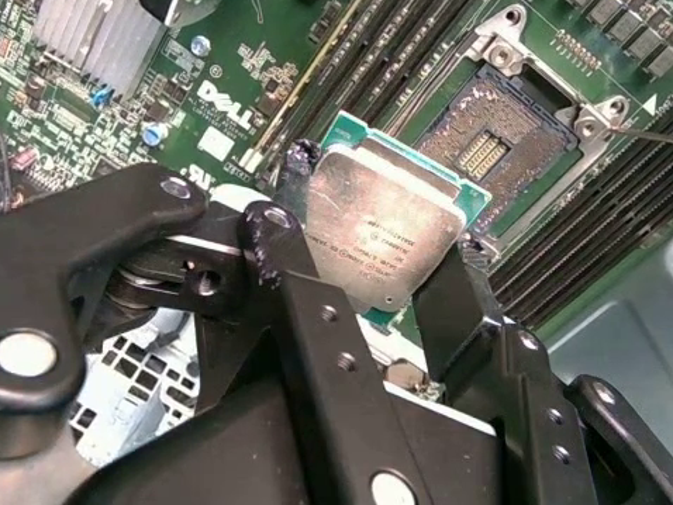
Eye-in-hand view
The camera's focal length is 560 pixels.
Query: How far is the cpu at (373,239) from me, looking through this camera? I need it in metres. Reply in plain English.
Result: The range from the camera to the cpu at (373,239) is 0.143 meters.
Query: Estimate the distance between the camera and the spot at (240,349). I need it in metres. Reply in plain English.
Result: The distance between the lens and the spot at (240,349) is 0.103 meters.
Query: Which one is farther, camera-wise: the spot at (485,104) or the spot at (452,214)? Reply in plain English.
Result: In terms of distance to the camera, between the spot at (485,104) and the spot at (452,214) the larger belongs to the spot at (485,104).
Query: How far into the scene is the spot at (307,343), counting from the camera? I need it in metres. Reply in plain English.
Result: The z-distance from the camera to the spot at (307,343) is 0.080 meters.
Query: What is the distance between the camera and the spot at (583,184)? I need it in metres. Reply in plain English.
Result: The spot at (583,184) has a depth from the camera of 0.239 meters.
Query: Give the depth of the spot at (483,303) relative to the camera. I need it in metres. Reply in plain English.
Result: Relative to the camera, the spot at (483,303) sits at a depth of 0.126 meters.
